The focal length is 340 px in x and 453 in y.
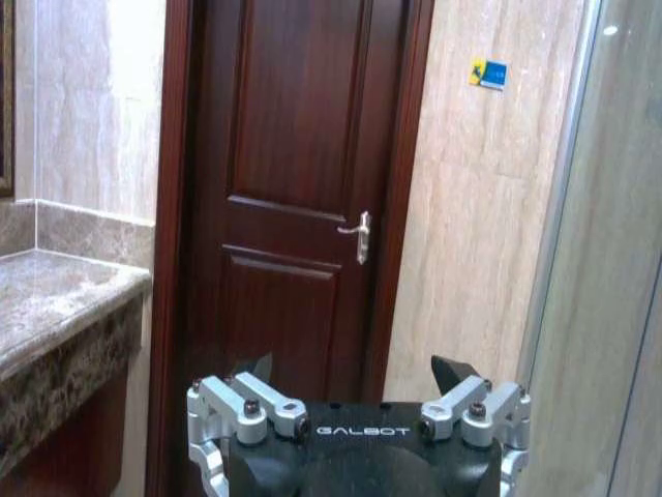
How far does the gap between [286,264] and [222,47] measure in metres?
0.607

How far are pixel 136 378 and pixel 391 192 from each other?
3.239ft

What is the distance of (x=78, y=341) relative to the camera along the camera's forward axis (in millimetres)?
797

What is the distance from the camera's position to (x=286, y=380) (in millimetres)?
1275

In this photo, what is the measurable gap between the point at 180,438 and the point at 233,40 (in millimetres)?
1089

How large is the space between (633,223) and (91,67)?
1.621 m

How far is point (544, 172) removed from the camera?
118.0cm

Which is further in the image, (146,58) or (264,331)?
(264,331)

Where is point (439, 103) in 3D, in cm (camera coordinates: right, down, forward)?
(34.5, -38.3, 113.2)

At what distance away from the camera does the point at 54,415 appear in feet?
2.445

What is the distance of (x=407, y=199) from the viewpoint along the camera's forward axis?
1.128 metres

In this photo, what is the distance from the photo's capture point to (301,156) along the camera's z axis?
47.61 inches

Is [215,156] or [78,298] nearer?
[78,298]

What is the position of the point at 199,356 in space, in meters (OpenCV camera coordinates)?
(-0.513, 0.286, 1.248)

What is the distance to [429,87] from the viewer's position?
1125mm

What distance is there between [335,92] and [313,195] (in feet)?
0.932

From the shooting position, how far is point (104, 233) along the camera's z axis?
1.072 meters

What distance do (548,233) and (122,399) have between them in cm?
152.2

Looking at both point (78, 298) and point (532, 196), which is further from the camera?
point (532, 196)

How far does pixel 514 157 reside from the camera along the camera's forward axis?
3.832ft

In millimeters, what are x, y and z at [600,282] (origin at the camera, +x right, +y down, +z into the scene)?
(779, 62, 987)
